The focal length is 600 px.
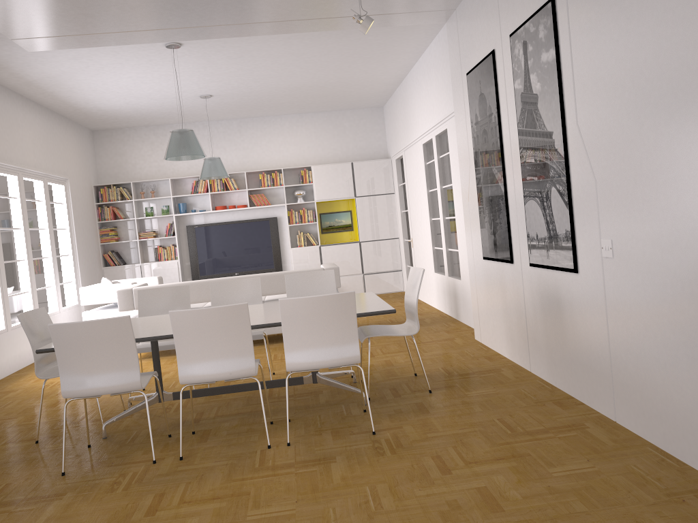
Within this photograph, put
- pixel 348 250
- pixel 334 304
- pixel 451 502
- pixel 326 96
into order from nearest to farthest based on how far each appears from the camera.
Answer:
pixel 451 502 < pixel 334 304 < pixel 326 96 < pixel 348 250

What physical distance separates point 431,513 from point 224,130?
31.2ft

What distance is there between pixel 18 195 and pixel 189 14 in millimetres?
3947

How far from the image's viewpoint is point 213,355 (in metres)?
3.72

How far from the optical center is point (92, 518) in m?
3.02

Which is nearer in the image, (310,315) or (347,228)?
(310,315)

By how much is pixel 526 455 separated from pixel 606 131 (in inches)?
72.7

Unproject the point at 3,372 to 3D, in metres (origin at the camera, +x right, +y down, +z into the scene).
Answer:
(-3.91, 1.40, 6.85)

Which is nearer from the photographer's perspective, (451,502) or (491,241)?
(451,502)

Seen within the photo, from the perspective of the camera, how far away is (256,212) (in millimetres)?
11224

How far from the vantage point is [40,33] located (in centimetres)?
544

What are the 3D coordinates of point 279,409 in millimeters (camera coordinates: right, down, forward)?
(-522, 1214, 4558)

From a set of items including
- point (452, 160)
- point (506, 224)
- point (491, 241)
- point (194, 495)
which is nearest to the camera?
point (194, 495)

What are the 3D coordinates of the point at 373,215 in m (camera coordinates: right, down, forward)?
(0.45, -0.61, 11.13)

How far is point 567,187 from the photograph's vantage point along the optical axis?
3.92 metres

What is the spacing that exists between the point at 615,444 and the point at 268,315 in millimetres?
2446

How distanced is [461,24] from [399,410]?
3676mm

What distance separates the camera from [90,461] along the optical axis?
385 centimetres

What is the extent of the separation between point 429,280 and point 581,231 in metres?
5.31

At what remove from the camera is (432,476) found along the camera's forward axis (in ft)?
10.2

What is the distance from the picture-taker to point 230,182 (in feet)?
35.9

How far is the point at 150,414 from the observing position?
4.78 m

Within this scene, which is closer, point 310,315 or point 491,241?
point 310,315
